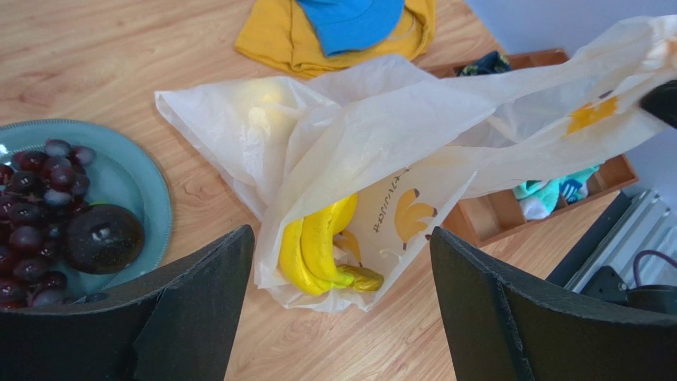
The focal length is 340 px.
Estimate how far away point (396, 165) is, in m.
0.261
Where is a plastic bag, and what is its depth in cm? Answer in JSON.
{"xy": [398, 135], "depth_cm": 25.5}
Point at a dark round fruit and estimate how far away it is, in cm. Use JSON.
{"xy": [104, 236], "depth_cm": 29.7}
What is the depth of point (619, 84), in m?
0.158
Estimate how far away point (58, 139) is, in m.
0.329
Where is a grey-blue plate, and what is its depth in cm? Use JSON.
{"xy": [128, 186], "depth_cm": 36.6}
